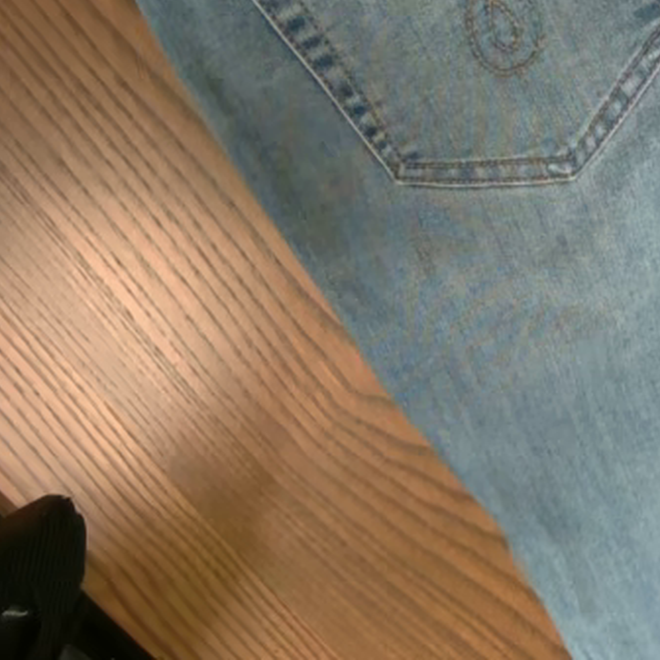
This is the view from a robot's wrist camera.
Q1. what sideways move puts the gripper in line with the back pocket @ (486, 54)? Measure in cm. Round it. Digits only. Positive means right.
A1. 3

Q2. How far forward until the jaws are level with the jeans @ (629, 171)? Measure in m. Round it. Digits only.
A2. 0.17

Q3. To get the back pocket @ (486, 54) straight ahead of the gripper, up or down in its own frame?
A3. up

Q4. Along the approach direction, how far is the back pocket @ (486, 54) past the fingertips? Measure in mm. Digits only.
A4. 173

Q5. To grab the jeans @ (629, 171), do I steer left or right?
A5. right

